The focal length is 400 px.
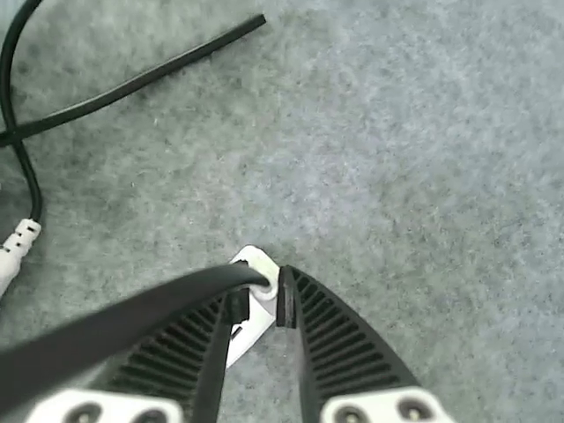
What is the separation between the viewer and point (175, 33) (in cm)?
20.9

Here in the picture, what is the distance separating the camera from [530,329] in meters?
0.23

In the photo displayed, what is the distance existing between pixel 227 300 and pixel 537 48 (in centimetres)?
26.0

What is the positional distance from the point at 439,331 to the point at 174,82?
0.19 meters

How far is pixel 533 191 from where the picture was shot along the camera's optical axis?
0.24 m

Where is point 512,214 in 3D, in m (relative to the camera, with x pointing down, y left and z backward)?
(0.004, -0.137, -0.235)

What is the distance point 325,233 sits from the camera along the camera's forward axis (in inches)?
8.06

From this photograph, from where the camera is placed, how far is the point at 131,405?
0.241 feet

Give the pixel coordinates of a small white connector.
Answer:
(256, 267)

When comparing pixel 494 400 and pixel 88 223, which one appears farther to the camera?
pixel 494 400

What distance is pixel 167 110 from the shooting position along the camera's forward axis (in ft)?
0.66

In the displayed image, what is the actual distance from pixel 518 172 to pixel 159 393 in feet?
0.78

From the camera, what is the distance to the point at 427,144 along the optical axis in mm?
224

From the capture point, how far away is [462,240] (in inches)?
8.84

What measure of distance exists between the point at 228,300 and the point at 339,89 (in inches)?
5.57

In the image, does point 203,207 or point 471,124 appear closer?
point 203,207

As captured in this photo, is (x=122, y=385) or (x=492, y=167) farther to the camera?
(x=492, y=167)

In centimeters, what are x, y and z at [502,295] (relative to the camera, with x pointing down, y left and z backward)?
(5.0, -12.7, -22.8)
